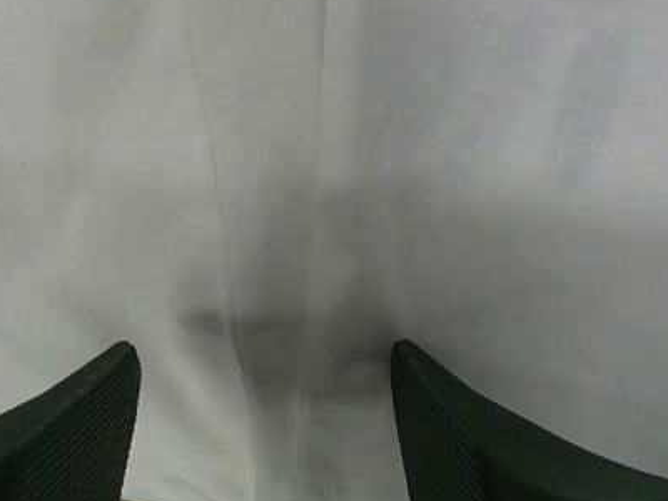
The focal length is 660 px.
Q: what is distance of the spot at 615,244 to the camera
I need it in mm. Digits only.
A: 130
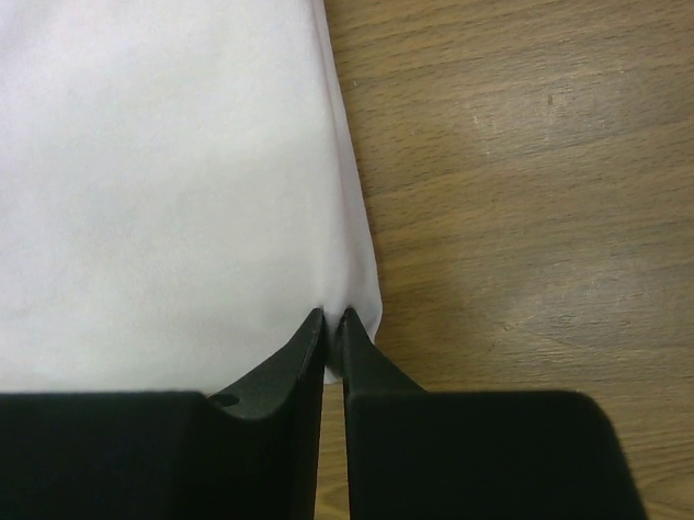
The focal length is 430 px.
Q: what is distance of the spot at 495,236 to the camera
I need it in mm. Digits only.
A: 140
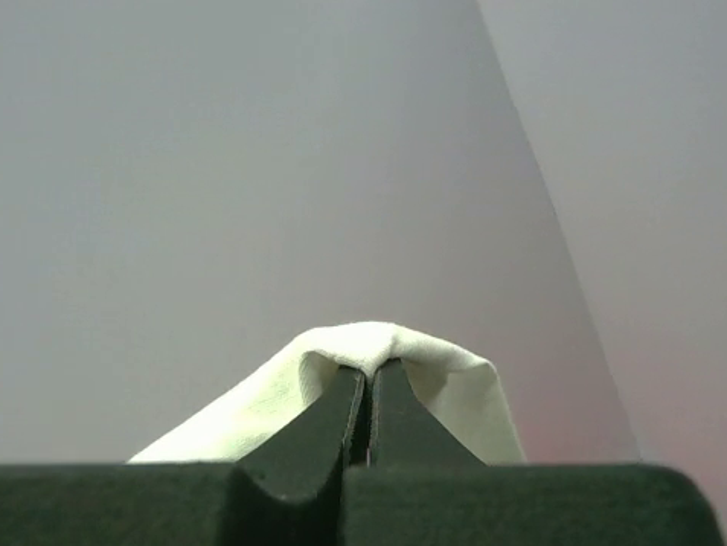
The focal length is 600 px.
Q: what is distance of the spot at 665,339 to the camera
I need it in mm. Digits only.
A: 621
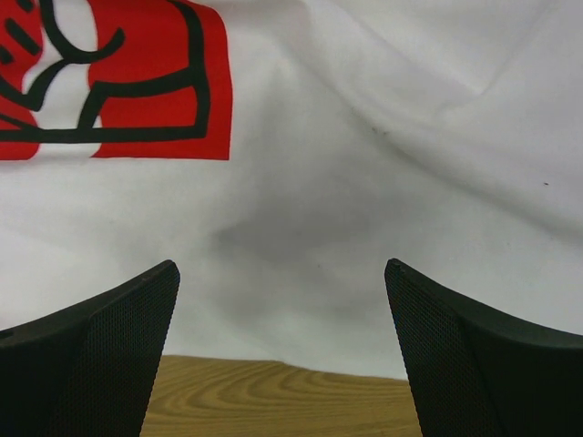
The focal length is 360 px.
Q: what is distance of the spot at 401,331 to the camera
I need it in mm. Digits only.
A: 129
